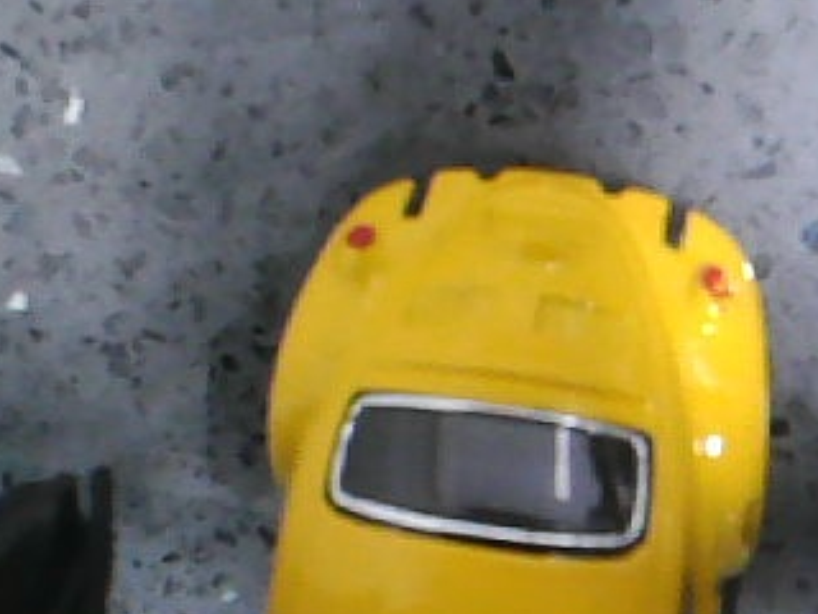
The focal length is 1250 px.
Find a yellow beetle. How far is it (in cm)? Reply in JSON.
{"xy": [520, 397], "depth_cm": 10.0}
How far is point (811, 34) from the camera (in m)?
0.12
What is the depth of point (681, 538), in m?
0.10
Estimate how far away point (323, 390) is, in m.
0.11
